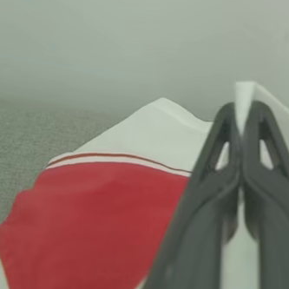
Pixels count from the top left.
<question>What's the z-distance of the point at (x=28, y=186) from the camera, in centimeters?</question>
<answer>24.7 cm</answer>
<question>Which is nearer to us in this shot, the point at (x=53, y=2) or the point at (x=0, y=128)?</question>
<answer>The point at (x=0, y=128)</answer>
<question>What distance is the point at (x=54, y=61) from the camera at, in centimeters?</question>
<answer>45.7 cm</answer>
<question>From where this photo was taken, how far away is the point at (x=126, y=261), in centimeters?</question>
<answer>21.0 cm</answer>
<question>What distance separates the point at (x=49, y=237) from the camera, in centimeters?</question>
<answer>21.3 cm</answer>
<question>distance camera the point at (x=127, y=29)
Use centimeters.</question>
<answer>43.5 cm</answer>
